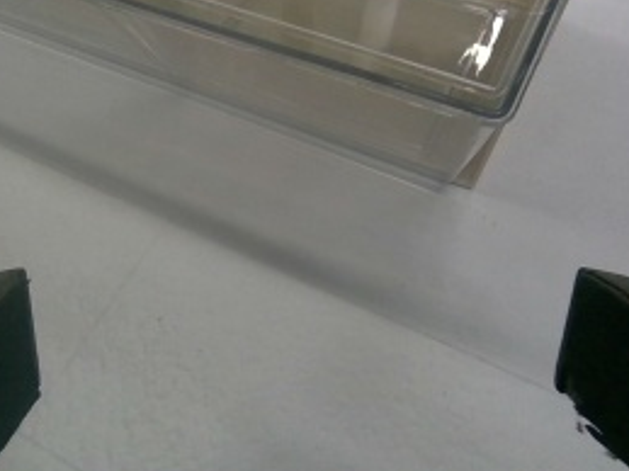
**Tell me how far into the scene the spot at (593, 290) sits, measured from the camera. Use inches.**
3.5

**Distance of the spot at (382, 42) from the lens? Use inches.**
10.4

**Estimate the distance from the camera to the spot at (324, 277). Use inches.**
7.8

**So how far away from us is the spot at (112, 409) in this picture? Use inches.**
6.5

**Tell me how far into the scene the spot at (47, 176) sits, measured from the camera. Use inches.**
8.4

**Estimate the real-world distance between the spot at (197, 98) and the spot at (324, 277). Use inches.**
4.2

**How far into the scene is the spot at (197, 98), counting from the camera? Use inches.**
9.5

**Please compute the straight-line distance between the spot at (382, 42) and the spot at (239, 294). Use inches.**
5.8

